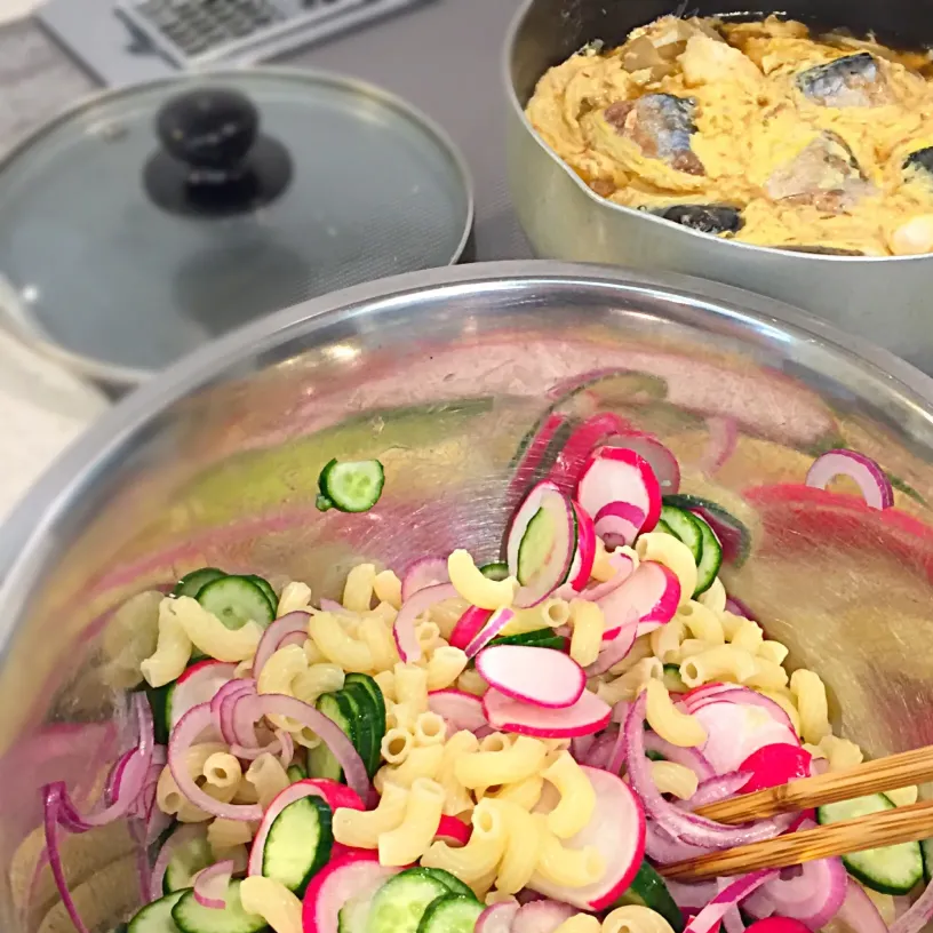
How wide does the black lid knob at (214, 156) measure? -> I'd say 4.5 centimeters.
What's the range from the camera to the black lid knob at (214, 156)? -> The black lid knob at (214, 156) sits about 55.2 centimeters away.
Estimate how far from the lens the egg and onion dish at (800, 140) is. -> About 51.2 centimeters.
